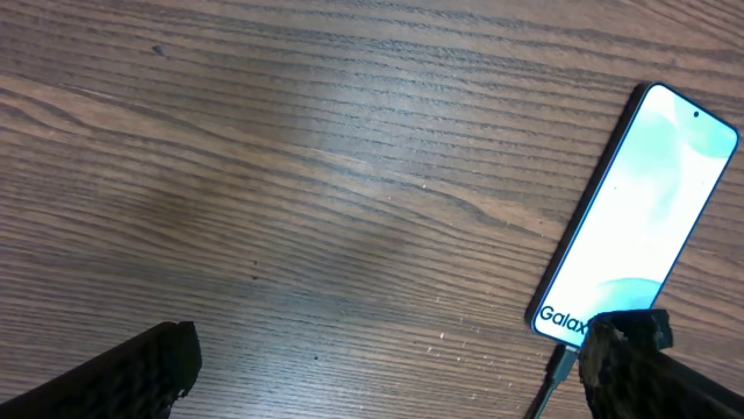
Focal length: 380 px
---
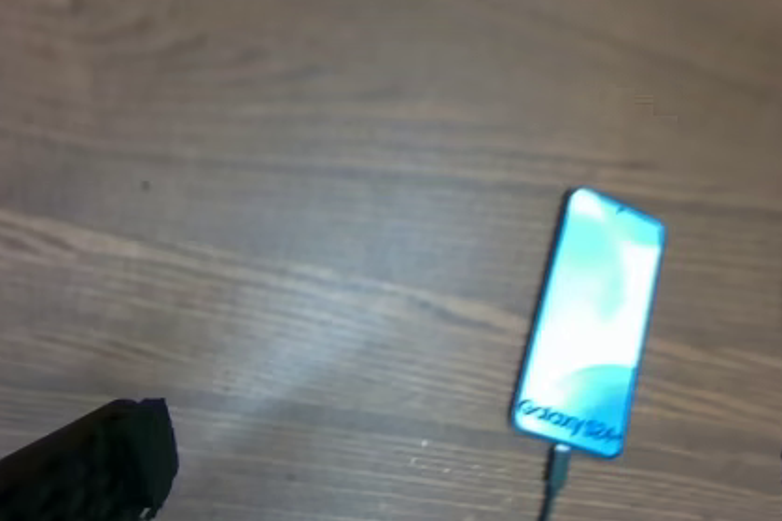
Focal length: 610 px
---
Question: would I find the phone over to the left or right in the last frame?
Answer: right

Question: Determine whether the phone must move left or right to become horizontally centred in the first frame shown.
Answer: left

